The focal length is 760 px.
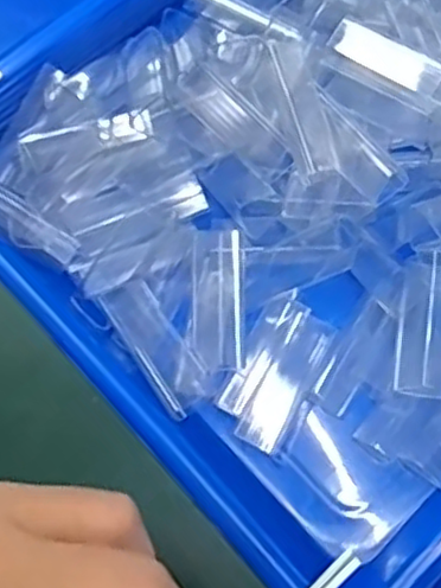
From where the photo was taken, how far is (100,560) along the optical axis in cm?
19.3

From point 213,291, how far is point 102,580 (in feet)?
0.485

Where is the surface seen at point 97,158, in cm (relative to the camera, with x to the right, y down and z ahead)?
(-4.8, -5.6, 31.9)

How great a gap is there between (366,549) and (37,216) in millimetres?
187

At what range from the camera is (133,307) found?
1.067 ft

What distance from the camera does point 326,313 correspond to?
0.316m

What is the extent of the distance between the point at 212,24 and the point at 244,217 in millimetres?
104

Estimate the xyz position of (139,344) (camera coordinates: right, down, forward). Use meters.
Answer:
(-0.032, 0.020, 0.324)

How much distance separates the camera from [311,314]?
0.317 metres

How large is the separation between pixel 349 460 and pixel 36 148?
0.177 m

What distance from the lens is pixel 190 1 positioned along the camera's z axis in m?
0.349

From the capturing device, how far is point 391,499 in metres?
0.292

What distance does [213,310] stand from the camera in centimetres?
31.7

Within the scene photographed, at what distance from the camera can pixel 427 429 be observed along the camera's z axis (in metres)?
0.294

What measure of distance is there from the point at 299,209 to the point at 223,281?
0.144 ft

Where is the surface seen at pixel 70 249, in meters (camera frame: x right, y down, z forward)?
(-0.061, -0.020, 0.335)

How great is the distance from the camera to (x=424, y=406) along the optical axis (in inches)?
11.63
